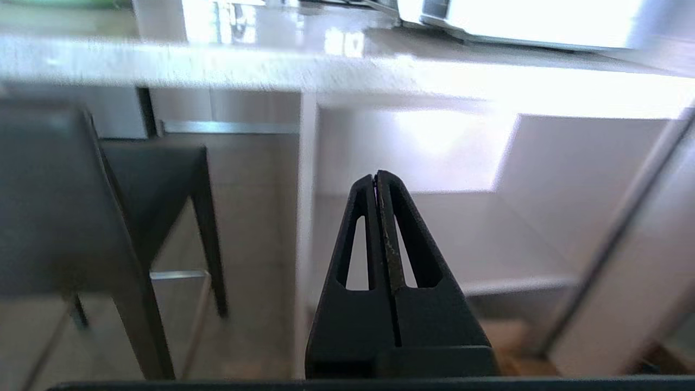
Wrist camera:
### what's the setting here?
indoors, by a counter with shelves underneath

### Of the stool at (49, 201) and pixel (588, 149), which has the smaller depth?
The stool at (49, 201).

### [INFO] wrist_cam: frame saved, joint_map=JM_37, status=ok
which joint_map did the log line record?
The log line recorded joint_map JM_37.

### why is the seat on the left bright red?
It isn't, it's dark grey.

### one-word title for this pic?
Gripper

